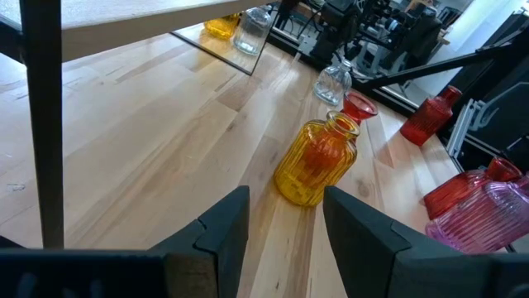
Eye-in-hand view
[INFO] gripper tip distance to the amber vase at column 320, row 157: 6 inches
